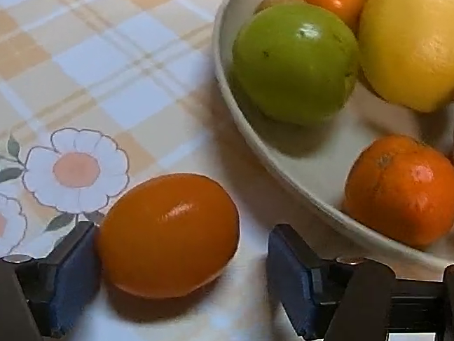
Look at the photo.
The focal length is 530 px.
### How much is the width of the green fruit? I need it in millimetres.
47

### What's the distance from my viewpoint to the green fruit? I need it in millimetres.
180

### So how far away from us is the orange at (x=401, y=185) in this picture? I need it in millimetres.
146

